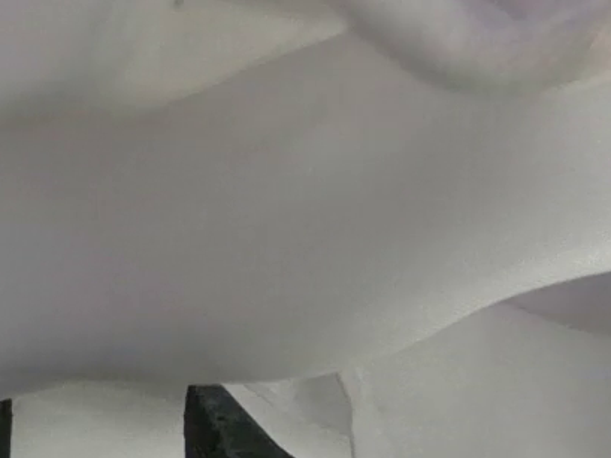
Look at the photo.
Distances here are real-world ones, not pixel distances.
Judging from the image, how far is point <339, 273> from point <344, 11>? 0.036 metres
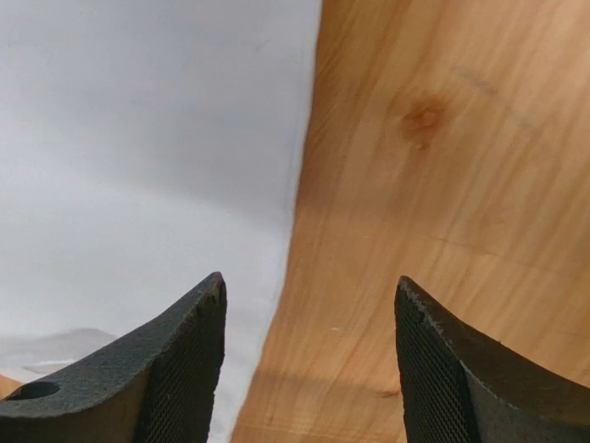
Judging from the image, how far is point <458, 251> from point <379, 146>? 0.049 metres
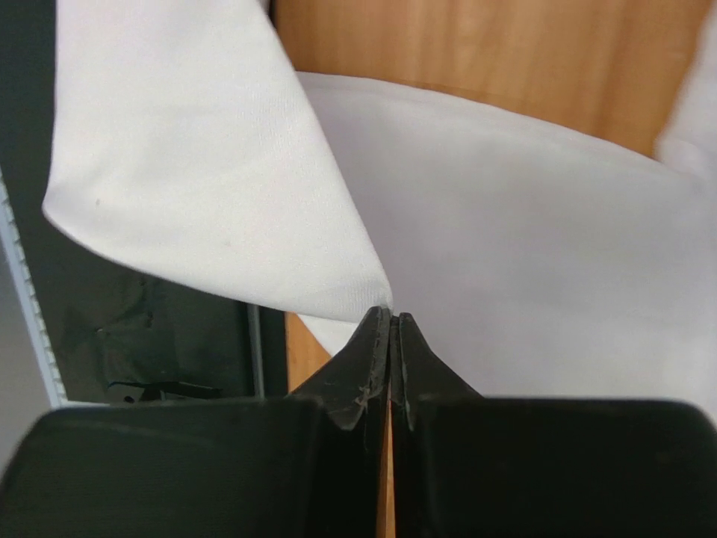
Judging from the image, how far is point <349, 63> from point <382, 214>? 0.061 metres
